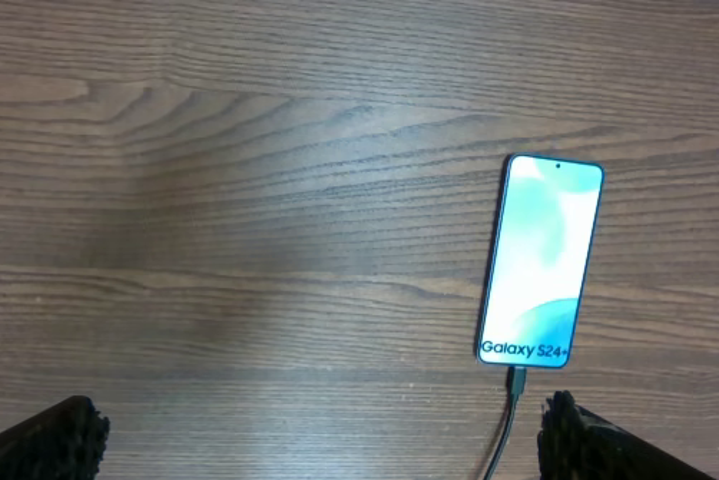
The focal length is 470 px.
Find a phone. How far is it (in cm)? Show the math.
Pixel: (553, 186)
Endpoints: (518, 364), (557, 160)
Apparent size = sqrt((557 - 518)^2 + (364 - 160)^2) = 208 px
Real size ≈ 15.4 cm
Distance = focal length * real size / apparent size = 470 * 15.4 / 208 = 34.8 cm
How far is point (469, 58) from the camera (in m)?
0.325
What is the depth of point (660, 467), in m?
0.066
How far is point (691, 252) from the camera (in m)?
0.369
